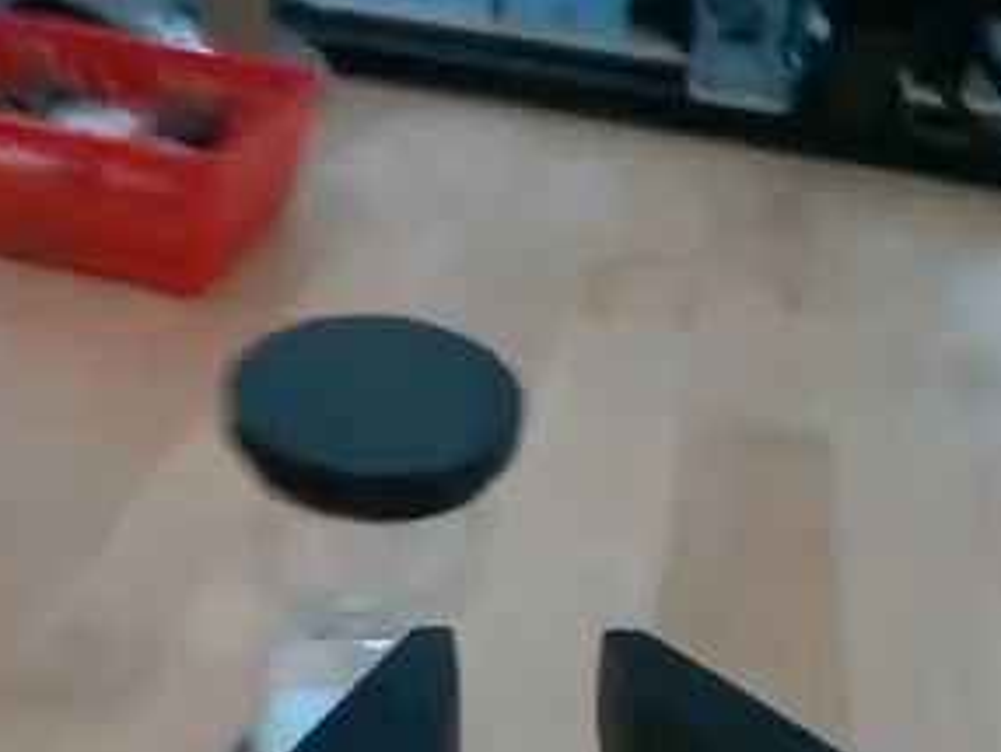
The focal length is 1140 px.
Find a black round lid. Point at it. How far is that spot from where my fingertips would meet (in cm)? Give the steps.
Where the fingertips would meet: pixel (524, 668), depth ≈ 11.0 cm
Black round lid: pixel (376, 400), depth ≈ 16.9 cm
Forward = object depth − fingertip depth = 16.9 − 11.0 = 5.9 cm
Right of the fingertips ≈ -1.6 cm
Down from the fingertips ≈ -2.9 cm
Distance = √(forward² + right² + down²) = √(5.9² + (-1.6)² + (-2.9)²) = 6.8 cm
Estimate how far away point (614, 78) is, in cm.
61.4
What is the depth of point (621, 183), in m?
0.531
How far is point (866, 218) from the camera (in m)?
0.526
